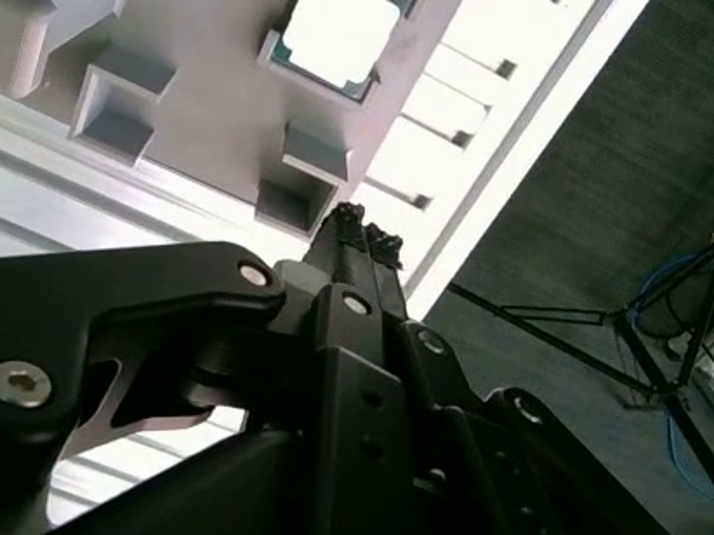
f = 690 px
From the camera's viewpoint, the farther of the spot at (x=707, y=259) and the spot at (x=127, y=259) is the spot at (x=707, y=259).
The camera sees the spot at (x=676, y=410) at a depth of 1.065 metres.
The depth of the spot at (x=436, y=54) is 0.343 metres.
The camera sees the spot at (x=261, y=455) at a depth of 0.082 metres.
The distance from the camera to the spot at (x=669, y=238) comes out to 1.365 metres.
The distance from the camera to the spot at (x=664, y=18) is 1.156 metres.
